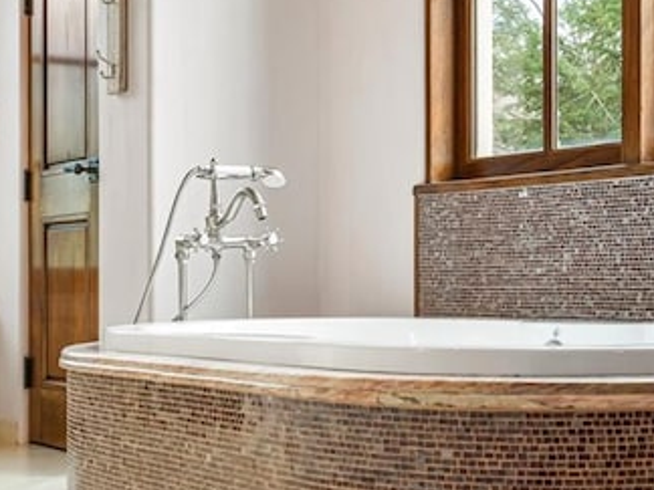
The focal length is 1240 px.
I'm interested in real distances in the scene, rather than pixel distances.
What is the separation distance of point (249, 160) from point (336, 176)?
11.7 inches

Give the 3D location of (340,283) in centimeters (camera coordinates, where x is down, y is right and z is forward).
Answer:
(12, 4, 397)

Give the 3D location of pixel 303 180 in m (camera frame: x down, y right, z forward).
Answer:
(-0.21, -0.07, 4.01)

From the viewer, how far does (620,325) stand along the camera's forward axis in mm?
2774

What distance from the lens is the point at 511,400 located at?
180cm

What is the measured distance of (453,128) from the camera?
3700 millimetres

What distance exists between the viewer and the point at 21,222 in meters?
4.67

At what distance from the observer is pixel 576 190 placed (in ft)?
10.4

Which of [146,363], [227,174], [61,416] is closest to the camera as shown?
[146,363]

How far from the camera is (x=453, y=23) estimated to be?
3726mm

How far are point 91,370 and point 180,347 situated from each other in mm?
291

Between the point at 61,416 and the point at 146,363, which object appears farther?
the point at 61,416

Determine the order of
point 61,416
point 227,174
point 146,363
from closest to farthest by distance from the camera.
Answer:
point 146,363 → point 227,174 → point 61,416

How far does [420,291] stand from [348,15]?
3.16 feet

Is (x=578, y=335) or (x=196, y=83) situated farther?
(x=196, y=83)

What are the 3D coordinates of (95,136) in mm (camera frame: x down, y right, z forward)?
(-365, -774, 4254)

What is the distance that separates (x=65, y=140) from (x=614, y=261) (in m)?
2.19

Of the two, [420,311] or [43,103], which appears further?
[43,103]

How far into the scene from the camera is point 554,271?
3.23m

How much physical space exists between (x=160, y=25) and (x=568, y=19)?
1200mm

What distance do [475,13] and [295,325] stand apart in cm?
113

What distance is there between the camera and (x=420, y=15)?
372 centimetres

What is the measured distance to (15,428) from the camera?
4726 mm
